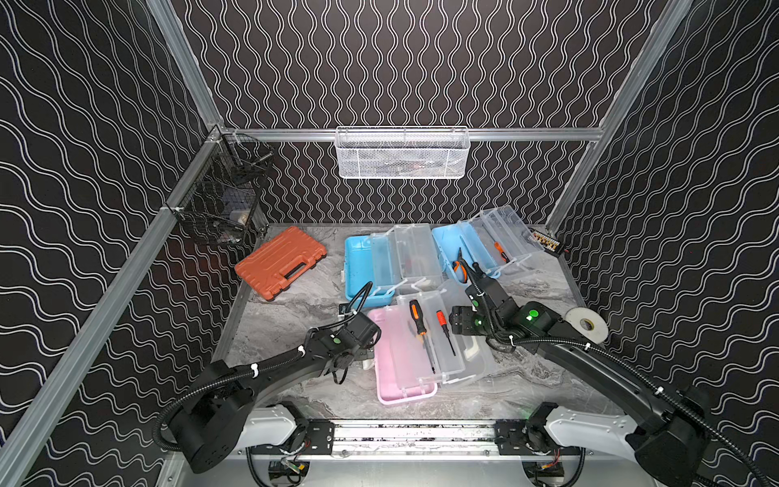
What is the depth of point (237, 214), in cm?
84.5
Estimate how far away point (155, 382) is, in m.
0.705
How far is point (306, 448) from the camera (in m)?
0.739
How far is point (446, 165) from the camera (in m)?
0.902
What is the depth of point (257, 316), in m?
0.974
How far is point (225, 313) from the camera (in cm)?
101.8
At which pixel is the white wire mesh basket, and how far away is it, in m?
(390, 153), 0.612 m
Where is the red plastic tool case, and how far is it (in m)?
(271, 269), 1.028 m
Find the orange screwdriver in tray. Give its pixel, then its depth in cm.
(496, 245), 103.2 cm
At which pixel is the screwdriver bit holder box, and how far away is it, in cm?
(551, 244), 113.6 cm
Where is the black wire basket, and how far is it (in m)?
(223, 194), 0.922 m
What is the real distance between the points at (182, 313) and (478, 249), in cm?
93.3
